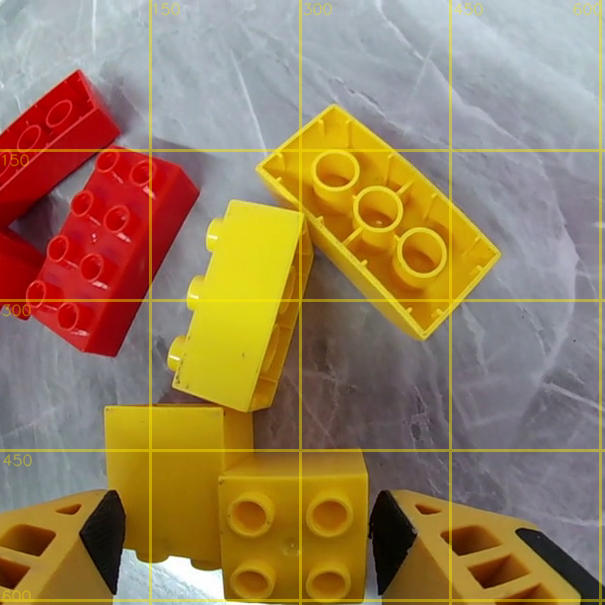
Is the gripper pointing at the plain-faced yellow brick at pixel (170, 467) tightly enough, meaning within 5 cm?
Yep

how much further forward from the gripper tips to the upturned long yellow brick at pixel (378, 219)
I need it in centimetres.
4.8 cm

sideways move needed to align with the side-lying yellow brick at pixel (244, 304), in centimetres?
0.2 cm left

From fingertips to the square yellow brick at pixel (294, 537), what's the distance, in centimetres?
1.4 cm

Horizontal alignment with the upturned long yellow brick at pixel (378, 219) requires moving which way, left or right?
Right

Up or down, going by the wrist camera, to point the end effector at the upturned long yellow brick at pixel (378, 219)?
Up

